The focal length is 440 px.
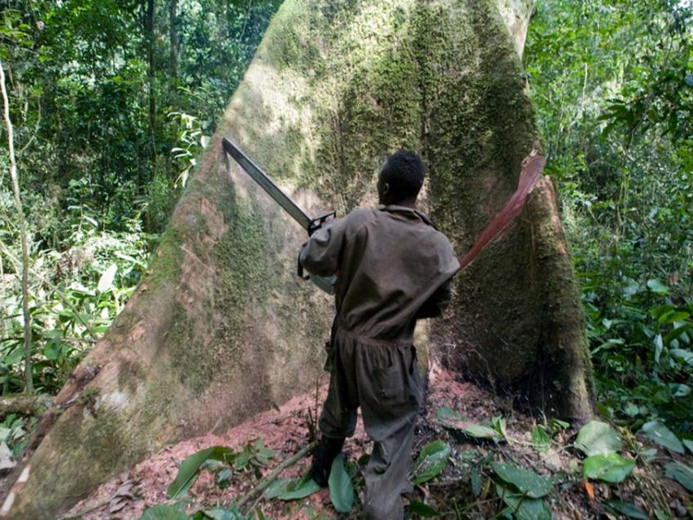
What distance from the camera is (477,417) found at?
267cm

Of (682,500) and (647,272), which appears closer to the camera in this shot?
(682,500)

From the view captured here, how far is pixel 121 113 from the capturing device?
8.33m

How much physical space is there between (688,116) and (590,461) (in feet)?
9.30

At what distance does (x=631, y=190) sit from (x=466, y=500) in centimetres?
586

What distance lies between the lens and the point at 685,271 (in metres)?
4.85

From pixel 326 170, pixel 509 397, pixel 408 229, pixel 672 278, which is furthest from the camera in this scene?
pixel 672 278

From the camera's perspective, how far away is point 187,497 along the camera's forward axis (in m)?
2.10

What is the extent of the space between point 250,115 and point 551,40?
7.05 metres

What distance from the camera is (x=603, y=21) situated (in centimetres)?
885

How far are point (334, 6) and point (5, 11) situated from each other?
3.71m

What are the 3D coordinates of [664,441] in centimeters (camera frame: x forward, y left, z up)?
(231, -164, -94)

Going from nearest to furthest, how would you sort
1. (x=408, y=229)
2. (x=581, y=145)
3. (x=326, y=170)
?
(x=408, y=229), (x=326, y=170), (x=581, y=145)

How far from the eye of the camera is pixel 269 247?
295 centimetres

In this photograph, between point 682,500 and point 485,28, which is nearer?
point 682,500

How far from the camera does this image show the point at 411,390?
2.02 meters

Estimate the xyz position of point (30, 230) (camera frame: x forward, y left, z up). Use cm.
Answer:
(611, 442, 41)

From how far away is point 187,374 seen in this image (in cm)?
249

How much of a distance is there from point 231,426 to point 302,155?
1.85 metres

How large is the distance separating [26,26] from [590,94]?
10779 millimetres

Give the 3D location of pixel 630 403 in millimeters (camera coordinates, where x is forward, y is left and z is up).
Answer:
(2905, -1850, -932)

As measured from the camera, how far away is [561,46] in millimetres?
8378

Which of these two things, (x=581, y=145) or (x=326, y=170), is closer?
(x=326, y=170)
